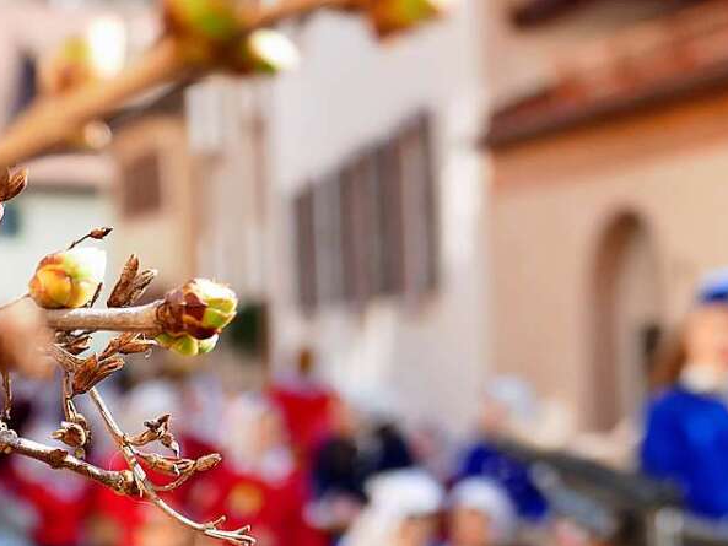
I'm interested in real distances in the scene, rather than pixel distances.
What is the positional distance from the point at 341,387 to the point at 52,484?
567 cm

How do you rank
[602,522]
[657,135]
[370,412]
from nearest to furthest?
[602,522], [657,135], [370,412]

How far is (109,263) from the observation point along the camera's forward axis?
32.4 inches

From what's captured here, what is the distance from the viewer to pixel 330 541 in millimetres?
9260

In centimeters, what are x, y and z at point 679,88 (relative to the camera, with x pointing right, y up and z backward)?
(129, 75, -817)

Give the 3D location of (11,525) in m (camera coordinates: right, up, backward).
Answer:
(-1.29, -0.93, -7.33)

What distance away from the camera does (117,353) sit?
2.58 ft

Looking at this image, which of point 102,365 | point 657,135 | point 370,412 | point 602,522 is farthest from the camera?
point 370,412

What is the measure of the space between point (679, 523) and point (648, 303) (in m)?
5.17

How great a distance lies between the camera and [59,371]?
0.82 m

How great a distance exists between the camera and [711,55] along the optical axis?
8.11m

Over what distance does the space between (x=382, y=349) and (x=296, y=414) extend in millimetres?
3728

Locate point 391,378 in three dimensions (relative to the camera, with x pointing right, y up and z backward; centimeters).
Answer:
(19, -75, -1423)

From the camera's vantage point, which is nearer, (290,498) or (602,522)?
(602,522)

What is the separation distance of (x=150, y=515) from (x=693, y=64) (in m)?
2.86

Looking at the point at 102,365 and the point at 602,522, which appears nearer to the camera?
the point at 102,365

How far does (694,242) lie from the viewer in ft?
27.3

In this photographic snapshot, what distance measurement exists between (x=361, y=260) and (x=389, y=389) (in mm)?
3235

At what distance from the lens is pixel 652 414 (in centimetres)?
510

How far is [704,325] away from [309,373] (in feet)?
21.6

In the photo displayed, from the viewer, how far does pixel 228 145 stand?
24.9 meters

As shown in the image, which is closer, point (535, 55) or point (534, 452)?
point (534, 452)

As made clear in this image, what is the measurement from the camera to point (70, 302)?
1.99 feet
